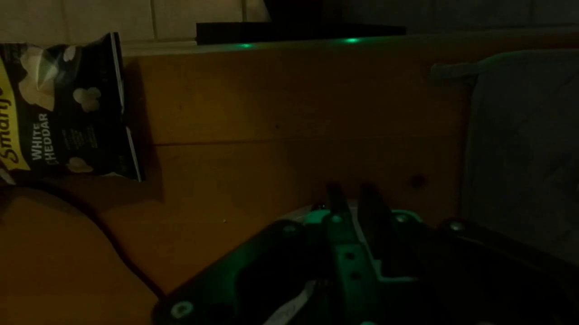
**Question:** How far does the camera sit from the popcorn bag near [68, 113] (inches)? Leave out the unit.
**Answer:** 10.2

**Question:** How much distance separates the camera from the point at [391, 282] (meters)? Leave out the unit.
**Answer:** 0.095

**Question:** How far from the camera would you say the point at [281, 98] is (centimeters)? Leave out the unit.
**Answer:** 29.6

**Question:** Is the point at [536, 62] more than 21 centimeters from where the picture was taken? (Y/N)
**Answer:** Y.

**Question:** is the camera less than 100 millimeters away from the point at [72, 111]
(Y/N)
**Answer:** N.

